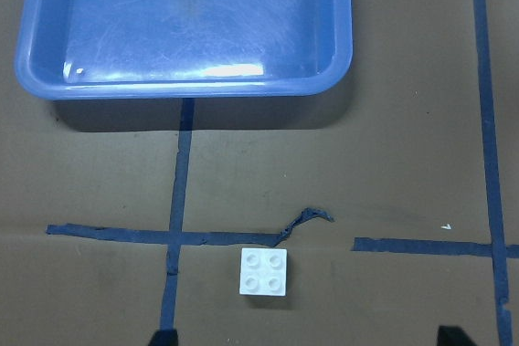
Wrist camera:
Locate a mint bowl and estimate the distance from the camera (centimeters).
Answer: No mint bowl in view
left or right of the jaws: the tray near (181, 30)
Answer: Left
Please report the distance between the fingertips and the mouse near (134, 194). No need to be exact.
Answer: Not visible
